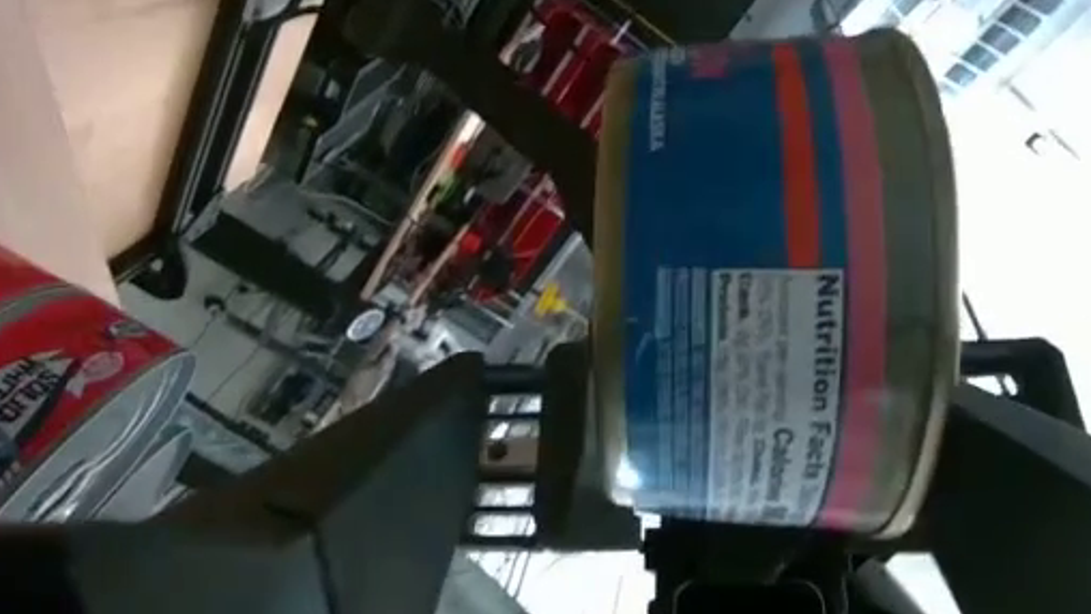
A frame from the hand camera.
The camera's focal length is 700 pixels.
The physical length of the blue-and-red labelled round tin @ (776, 318) comes to roughly 6.9 centimeters.
The range from the camera to the blue-and-red labelled round tin @ (776, 318) is 8.5 centimeters.
The physical width of the blue-and-red labelled round tin @ (776, 318) comes out to 4.4 centimeters.
